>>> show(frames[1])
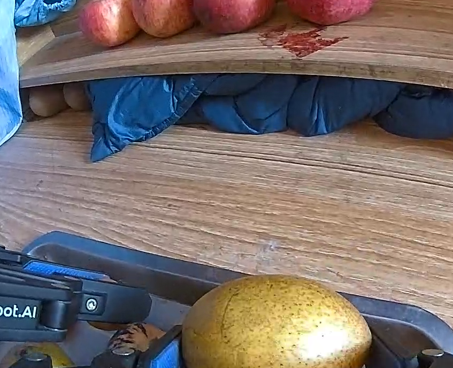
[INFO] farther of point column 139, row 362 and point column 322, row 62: Point column 322, row 62
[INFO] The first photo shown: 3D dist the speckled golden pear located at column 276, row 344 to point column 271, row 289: 19 millimeters
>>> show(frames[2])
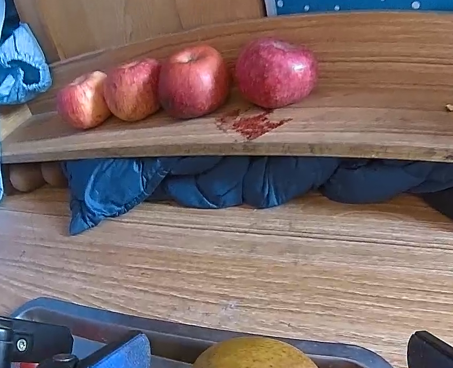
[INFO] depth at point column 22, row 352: 141 millimeters
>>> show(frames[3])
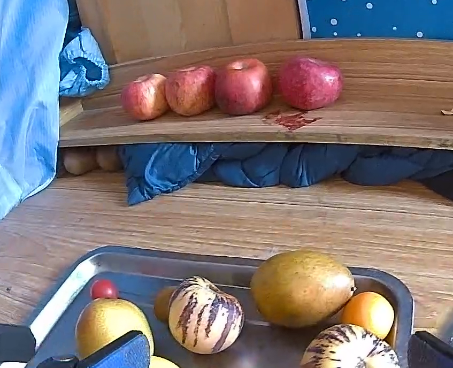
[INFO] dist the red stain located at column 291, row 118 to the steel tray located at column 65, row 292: 287 millimeters
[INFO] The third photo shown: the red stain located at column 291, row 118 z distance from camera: 421 millimeters
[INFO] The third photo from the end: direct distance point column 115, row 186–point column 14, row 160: 196 millimeters
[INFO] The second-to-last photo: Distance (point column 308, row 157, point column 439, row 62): 146 millimeters
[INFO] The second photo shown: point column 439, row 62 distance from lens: 300 millimeters
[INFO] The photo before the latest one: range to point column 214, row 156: 347 millimeters
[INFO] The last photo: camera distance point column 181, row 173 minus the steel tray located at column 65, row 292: 122 millimeters
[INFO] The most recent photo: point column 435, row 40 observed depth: 378 millimeters
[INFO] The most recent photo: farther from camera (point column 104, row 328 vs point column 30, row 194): Point column 30, row 194
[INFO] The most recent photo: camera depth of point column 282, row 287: 243 millimeters
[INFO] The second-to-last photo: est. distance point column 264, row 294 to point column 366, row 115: 159 millimeters
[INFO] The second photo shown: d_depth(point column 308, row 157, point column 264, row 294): 43 millimeters
